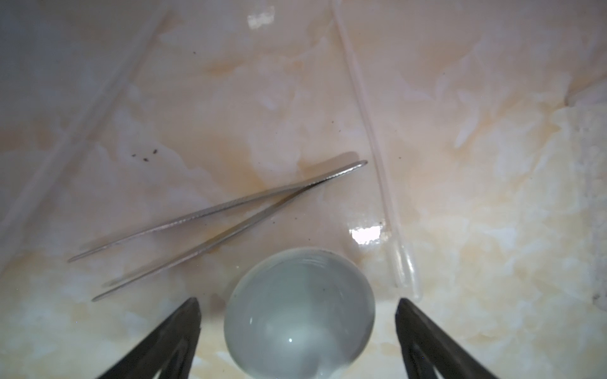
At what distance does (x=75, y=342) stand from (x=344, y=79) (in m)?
0.179

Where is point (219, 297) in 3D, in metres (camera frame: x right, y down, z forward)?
(-0.039, 0.053, 0.110)

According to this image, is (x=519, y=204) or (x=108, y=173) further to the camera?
(x=519, y=204)

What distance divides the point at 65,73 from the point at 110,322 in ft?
0.356

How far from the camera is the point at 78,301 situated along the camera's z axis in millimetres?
102

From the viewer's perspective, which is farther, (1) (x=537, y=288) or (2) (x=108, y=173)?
(1) (x=537, y=288)

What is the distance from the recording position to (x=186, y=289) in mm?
107

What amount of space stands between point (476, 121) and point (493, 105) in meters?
0.011

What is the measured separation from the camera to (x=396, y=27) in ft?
0.321

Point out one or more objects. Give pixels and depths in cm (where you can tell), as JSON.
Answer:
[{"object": "metal tweezers", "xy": [297, 188], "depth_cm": 10.5}, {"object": "thin clear dropper", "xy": [377, 156]}]

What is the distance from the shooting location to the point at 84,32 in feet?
0.280

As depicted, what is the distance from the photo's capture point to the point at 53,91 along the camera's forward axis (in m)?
0.088

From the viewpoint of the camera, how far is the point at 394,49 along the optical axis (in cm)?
9.9

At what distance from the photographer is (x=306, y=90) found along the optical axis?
3.86 inches

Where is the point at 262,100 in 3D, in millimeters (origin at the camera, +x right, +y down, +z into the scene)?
(-15, -38, 97)

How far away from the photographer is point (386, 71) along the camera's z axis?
0.100 m

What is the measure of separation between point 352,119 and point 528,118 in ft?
0.315
